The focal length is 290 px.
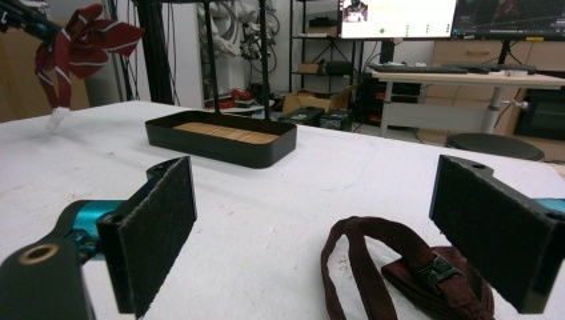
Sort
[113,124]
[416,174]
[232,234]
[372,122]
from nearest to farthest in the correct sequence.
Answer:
[232,234], [416,174], [113,124], [372,122]

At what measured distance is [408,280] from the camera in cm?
16.2

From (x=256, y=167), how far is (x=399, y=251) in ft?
0.629

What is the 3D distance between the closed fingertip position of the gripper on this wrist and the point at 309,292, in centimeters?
9.0

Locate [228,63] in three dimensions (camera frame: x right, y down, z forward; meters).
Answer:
(-0.559, -1.001, 3.012)

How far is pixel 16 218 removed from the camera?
0.233 metres

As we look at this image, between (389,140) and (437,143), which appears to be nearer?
(389,140)

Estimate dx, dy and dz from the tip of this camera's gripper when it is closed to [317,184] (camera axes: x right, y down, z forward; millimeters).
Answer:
(27, 19, 182)

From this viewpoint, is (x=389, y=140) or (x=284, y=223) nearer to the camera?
(x=284, y=223)

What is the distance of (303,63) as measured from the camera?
3170mm

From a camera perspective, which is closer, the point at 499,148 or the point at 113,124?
the point at 113,124

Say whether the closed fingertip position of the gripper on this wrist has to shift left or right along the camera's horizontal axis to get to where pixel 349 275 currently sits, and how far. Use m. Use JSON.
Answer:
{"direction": "right", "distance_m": 0.033}

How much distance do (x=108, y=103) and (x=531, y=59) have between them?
308.8 cm

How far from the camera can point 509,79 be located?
123.8 centimetres

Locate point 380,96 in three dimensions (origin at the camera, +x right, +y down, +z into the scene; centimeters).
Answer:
(94.0, -60.2, 277.0)

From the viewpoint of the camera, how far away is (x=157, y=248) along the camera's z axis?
0.068 metres

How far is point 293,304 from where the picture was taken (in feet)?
0.523

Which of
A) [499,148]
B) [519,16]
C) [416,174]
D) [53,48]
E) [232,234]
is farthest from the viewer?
[519,16]

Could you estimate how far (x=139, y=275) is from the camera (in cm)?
6.1

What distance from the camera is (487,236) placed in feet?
0.260

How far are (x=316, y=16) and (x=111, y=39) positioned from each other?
307.4 centimetres

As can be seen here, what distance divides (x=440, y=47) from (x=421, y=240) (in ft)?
8.201

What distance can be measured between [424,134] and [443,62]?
659 millimetres

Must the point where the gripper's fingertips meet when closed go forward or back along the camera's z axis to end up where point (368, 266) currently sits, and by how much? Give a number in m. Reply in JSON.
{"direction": "forward", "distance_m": 0.032}

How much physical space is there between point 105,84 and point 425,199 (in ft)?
8.074

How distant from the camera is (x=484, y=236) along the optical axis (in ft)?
0.263

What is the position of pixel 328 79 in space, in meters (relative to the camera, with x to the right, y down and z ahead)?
(0.518, -0.900, 3.251)
